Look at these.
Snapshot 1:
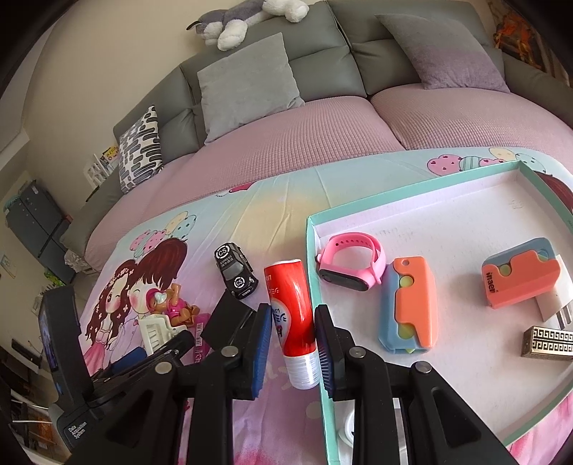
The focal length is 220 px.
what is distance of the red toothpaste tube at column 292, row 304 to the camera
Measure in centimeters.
11.2
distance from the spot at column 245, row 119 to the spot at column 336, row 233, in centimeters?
65.9
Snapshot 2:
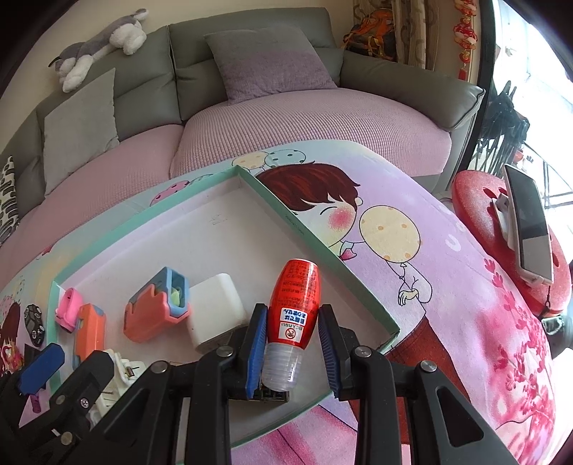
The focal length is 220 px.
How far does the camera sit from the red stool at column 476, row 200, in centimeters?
23.1
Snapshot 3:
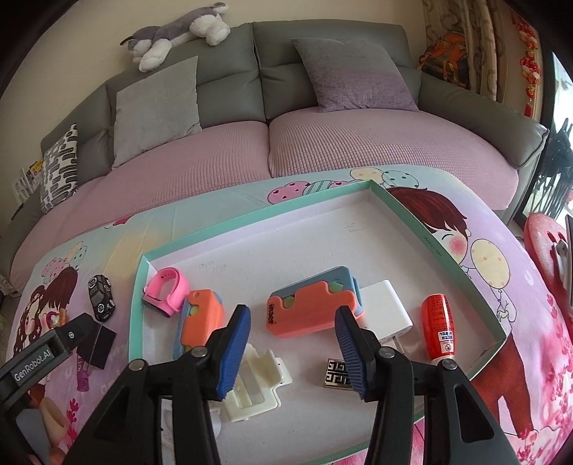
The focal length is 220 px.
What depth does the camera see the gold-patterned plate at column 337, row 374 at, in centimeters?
12.8
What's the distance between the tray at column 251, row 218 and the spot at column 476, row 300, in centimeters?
23.6
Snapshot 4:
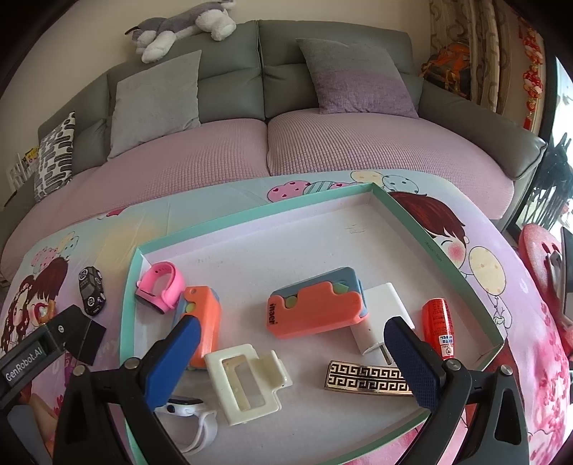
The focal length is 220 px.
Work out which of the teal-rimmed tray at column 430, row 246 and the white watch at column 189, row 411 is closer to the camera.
white watch
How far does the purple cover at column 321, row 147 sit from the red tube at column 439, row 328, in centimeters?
39.7
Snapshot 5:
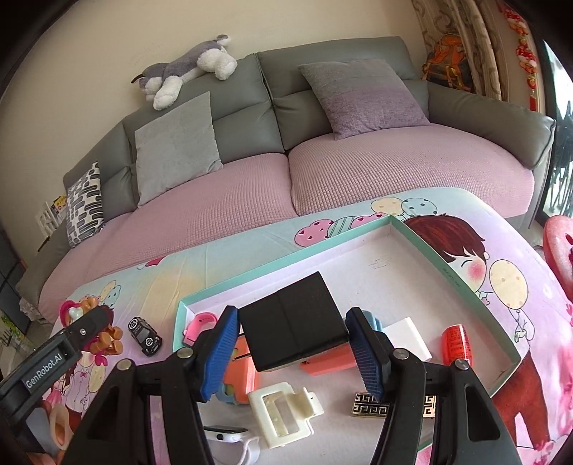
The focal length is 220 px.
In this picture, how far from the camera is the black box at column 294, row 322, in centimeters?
10.4
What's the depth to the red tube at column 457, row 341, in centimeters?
13.2
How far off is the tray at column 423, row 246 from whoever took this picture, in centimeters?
21.1
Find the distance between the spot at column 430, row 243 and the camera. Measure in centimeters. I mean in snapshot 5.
23.5
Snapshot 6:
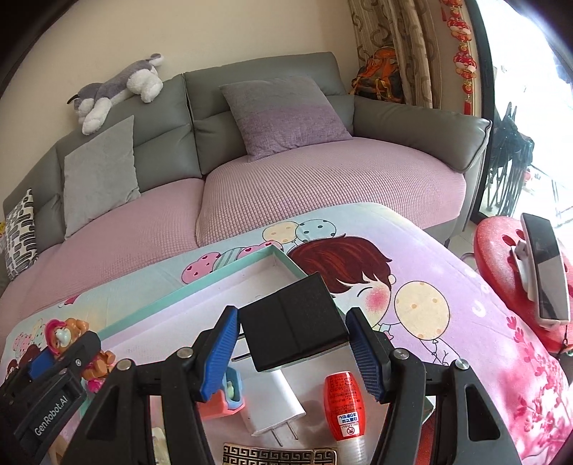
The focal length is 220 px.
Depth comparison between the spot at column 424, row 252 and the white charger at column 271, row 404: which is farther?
spot at column 424, row 252
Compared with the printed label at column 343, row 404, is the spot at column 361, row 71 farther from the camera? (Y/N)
Y
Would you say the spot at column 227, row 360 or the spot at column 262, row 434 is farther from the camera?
spot at column 262, row 434
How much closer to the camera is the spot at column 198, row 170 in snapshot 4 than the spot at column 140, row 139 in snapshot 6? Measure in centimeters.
28.8
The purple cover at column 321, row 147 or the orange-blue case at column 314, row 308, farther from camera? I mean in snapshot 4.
purple cover
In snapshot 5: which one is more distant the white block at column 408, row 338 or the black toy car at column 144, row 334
black toy car
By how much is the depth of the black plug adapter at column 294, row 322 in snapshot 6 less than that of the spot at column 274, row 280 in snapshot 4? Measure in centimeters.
9.3
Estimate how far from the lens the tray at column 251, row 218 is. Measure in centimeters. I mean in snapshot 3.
23.3
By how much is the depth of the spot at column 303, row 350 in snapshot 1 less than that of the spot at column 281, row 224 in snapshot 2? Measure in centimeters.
8.9
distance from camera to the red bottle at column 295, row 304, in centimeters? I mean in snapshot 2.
11.2
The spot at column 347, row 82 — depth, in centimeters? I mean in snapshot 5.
60.3
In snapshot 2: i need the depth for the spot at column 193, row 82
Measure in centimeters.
58.8
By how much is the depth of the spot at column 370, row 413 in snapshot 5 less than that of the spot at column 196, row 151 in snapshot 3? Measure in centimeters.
38.0
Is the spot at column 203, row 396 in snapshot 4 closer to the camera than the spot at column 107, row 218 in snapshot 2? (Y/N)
Y
